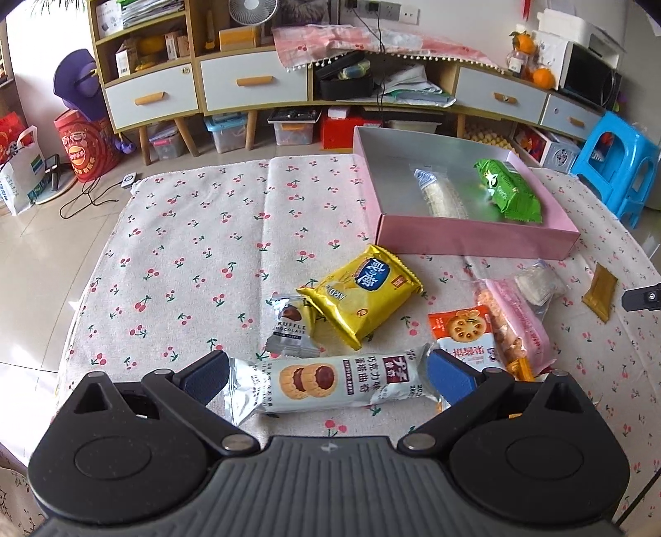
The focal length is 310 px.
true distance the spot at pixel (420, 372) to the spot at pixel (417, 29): 1.36 metres
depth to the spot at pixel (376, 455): 0.06 metres
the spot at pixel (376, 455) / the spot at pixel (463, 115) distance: 1.29 metres
